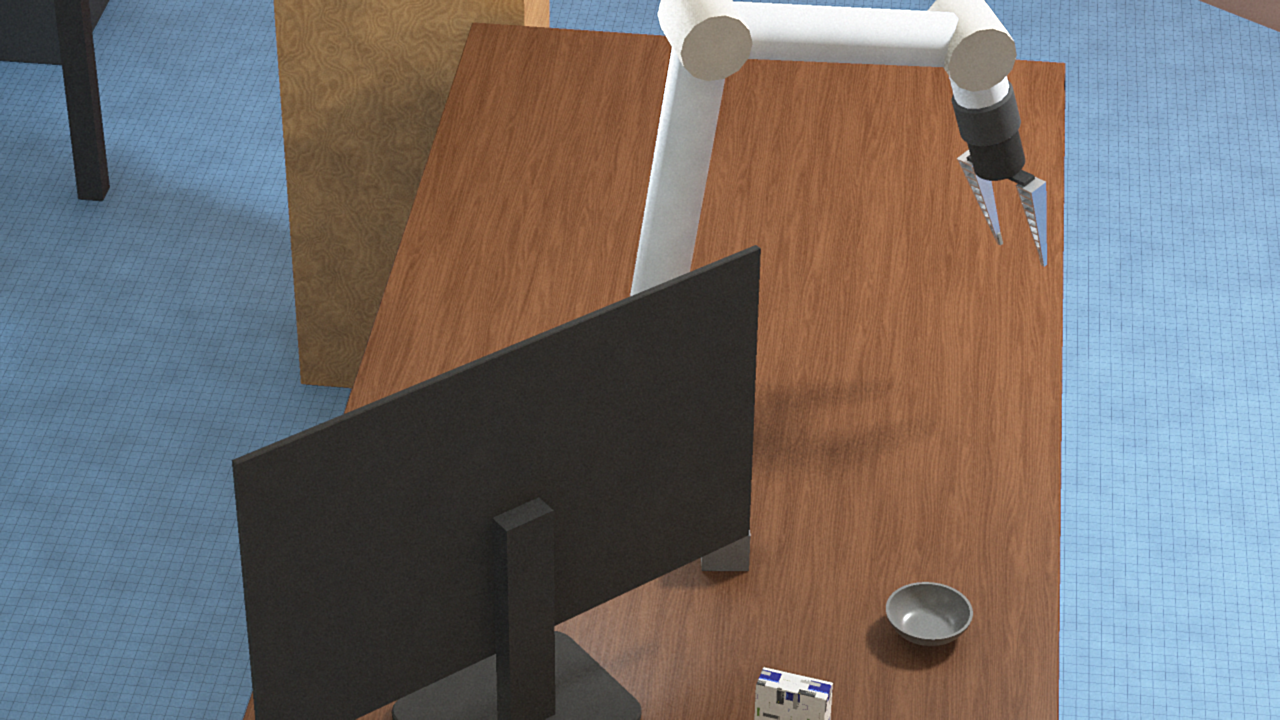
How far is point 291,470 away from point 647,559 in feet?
1.657

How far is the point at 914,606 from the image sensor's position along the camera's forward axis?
127.47 inches

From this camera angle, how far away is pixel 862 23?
3.214 m

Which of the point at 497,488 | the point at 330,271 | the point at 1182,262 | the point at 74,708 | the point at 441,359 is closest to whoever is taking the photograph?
the point at 497,488

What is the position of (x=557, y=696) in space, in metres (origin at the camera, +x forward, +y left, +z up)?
(3.115, 0.085, -0.348)

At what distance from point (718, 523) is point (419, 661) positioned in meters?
0.371

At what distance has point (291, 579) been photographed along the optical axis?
2.799m

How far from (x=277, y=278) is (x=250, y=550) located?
2.246 meters

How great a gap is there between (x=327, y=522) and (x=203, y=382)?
197.9 centimetres

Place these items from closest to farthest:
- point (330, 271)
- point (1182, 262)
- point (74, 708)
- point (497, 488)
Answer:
point (497, 488) → point (74, 708) → point (330, 271) → point (1182, 262)

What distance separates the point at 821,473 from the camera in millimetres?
3435

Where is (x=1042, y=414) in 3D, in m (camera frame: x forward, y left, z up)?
(3.529, -0.472, -0.064)

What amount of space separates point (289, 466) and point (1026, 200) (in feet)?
3.403

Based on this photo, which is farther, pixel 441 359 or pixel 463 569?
pixel 441 359

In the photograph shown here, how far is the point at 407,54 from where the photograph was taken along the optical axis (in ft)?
14.240

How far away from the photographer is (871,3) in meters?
5.716

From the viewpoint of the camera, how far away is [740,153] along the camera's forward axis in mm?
3983

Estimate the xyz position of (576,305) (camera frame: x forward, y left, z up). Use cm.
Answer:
(369.9, 7.8, 6.7)

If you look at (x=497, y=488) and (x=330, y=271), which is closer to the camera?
(x=497, y=488)

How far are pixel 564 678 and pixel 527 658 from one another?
12.5 centimetres

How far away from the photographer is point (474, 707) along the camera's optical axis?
310.1 cm

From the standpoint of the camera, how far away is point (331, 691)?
2910 millimetres
